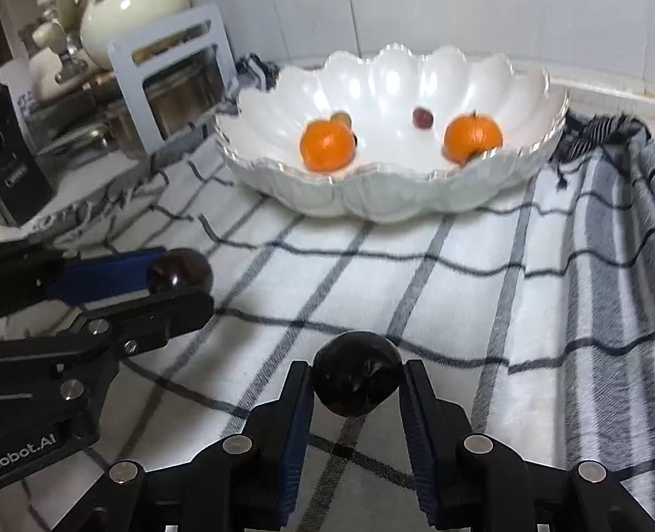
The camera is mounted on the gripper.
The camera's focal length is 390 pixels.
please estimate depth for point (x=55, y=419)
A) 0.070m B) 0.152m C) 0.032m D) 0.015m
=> A
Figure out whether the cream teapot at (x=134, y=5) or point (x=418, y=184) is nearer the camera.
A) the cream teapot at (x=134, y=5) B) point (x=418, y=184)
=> B
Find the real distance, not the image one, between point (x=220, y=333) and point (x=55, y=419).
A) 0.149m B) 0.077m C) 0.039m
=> A
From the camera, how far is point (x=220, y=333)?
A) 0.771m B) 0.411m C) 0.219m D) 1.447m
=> C
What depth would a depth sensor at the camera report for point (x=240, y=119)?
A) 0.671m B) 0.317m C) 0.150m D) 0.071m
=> B
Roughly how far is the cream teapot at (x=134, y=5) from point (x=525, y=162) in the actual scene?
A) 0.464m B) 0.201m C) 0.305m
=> A
